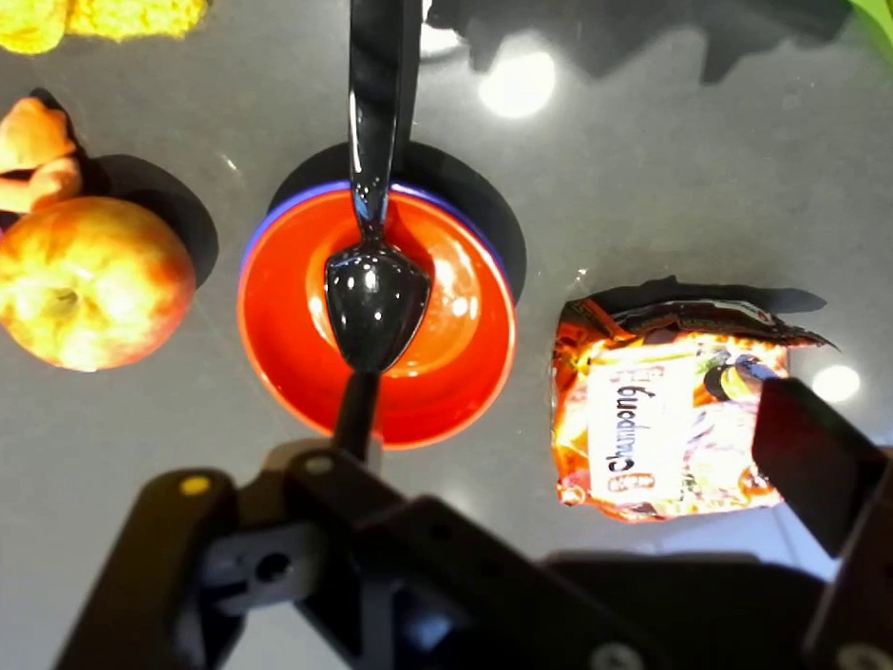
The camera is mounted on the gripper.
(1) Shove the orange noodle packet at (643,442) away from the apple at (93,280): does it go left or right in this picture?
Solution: right
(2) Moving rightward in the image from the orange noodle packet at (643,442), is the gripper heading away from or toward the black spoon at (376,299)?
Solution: away from
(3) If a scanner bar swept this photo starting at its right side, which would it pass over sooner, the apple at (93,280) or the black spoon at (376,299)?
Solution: the black spoon
